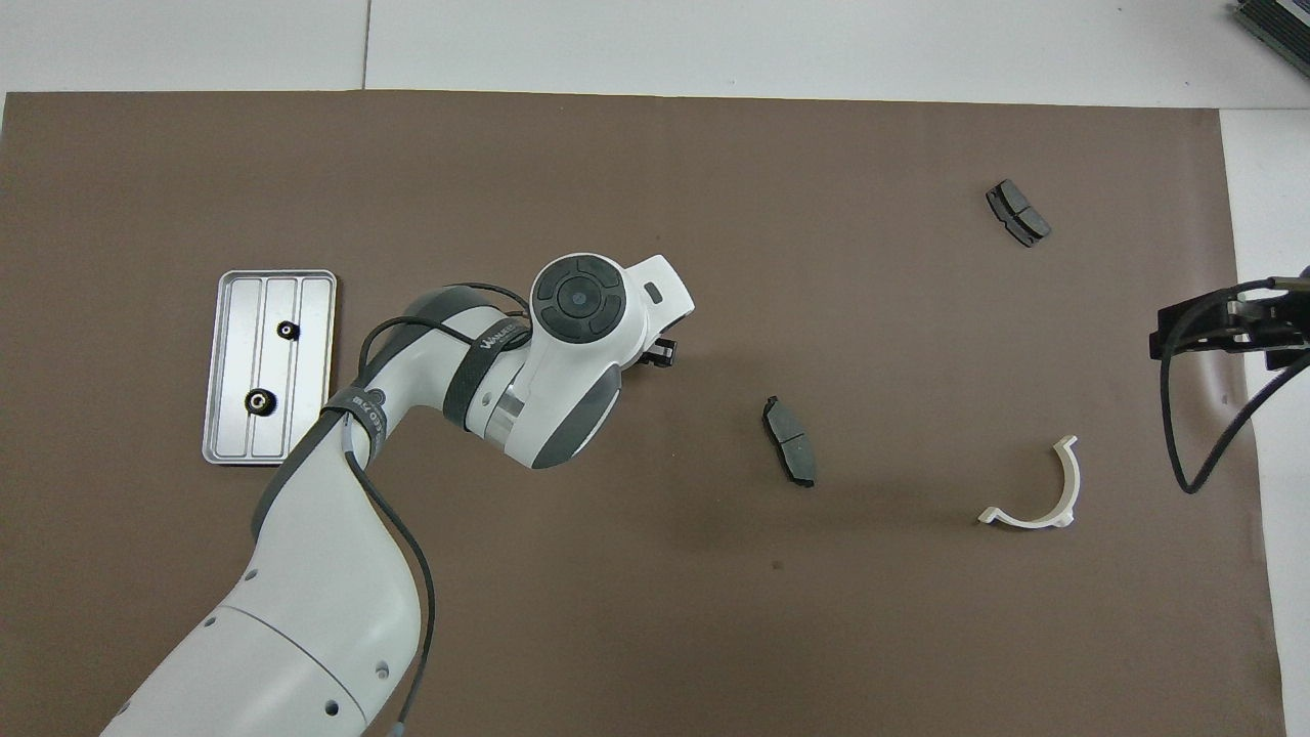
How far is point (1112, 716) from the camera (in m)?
0.826
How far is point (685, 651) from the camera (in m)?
0.829
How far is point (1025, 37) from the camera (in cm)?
94.9
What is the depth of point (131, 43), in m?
0.944
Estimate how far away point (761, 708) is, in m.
0.825
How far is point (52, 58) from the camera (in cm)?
93.8
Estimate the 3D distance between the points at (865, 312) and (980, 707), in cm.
48.9
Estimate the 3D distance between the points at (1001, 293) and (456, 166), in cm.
72.2
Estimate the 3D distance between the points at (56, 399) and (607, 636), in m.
0.736
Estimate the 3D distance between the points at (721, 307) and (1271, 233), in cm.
72.4
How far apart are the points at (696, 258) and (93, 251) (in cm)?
77.1
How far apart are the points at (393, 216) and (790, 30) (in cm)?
58.5
